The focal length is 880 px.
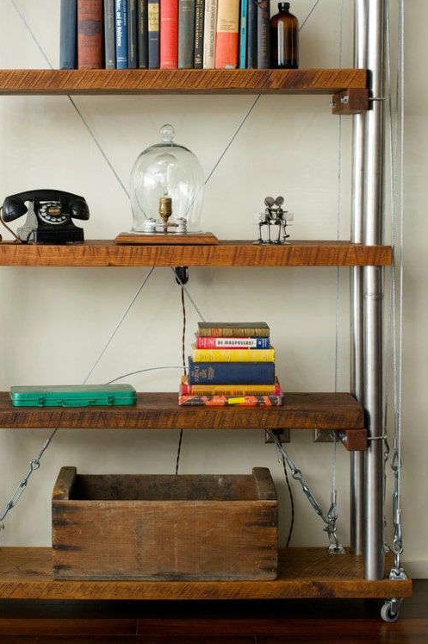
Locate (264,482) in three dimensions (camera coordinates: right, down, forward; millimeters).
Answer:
(128, 406, 2290)

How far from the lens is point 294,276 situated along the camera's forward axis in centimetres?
244

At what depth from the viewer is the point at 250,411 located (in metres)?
2.15

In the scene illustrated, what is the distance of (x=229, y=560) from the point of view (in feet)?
7.14

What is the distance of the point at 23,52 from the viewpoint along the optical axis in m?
2.31

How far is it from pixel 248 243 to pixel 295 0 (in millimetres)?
694

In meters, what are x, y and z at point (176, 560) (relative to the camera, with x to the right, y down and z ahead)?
(-0.09, 0.57, 2.17)

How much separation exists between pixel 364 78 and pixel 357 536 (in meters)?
1.19

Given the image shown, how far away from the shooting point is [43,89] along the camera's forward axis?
6.71 ft

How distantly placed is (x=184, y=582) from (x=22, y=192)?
40.5 inches

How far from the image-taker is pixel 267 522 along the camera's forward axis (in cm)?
216

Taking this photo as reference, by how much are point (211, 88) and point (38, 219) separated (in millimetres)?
530

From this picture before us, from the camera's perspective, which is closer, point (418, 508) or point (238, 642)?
point (238, 642)

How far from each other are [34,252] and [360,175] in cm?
83

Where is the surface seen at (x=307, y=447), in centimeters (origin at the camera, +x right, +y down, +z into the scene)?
(26, 35, 250)

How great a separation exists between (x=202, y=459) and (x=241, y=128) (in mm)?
917

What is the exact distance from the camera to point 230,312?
245 cm

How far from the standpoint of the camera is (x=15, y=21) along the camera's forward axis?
2304 mm

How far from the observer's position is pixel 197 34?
2094 millimetres
